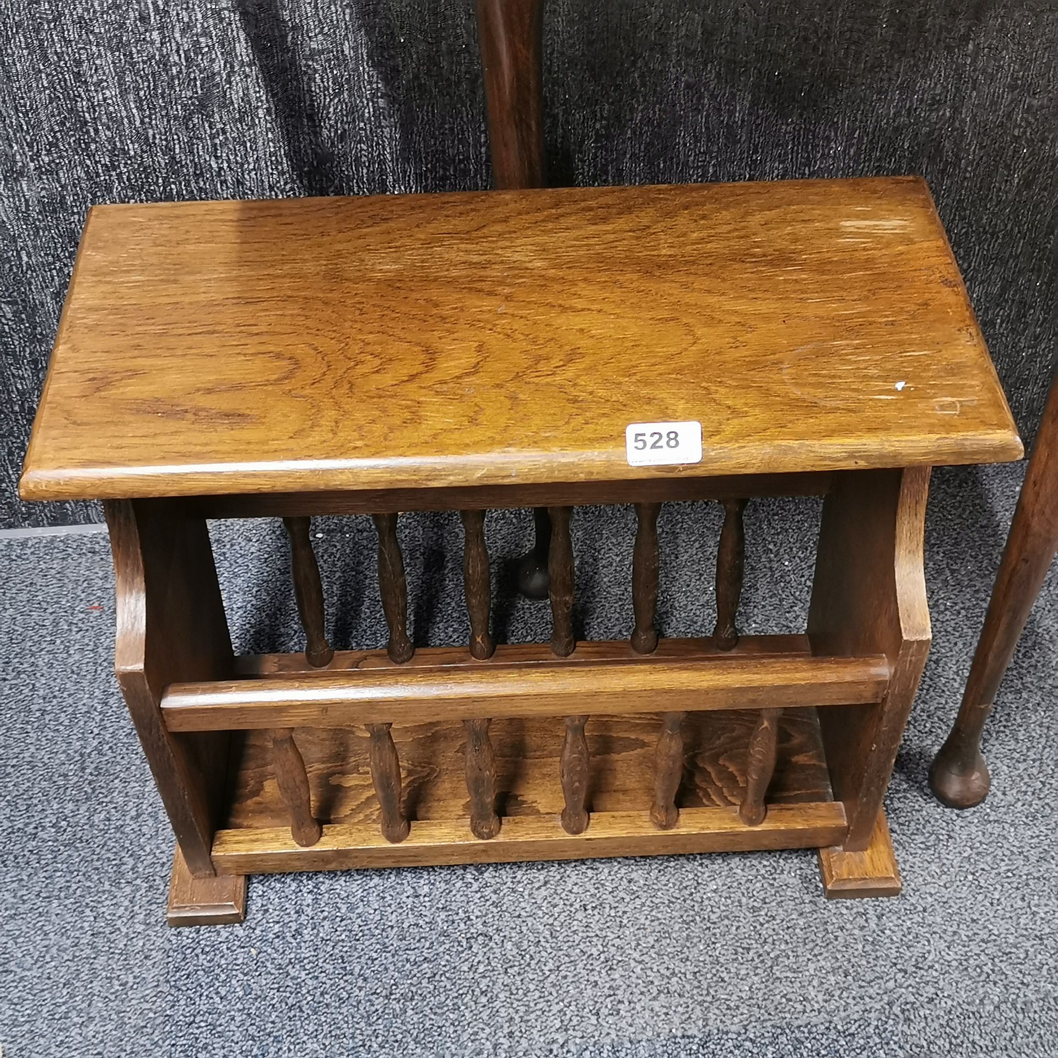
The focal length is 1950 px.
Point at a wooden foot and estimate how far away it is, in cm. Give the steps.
Position in the image: (861, 867)
Opposite edges: (823, 884), (893, 854)
Span in pixels = √((893 − 823)² + (884 − 854)²) = 76 px
True span ≈ 5.0 cm
Depth = focal length × true span ÷ span in pixels = 1950 × 5.0 ÷ 76 = 128.3 cm
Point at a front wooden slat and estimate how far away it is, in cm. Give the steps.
Position in the image: (522, 693)
Opposite edges: (162, 709), (886, 677)
Span in pixels = √((886 − 162)² + (709 − 677)²) = 725 px
True span ≈ 43.0 cm
Depth = focal length × true span ÷ span in pixels = 1950 × 43.0 ÷ 725 = 115.7 cm
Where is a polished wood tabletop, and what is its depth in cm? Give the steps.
Position in the image: (509, 341)
Opposite edges: (57, 356), (976, 326)
Span in pixels = √((976 − 57)² + (356 − 326)²) = 919 px
True span ≈ 52.1 cm
Depth = focal length × true span ÷ span in pixels = 1950 × 52.1 ÷ 919 = 110.5 cm
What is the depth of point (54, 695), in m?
1.440
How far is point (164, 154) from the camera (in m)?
1.395
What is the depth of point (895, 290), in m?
1.130
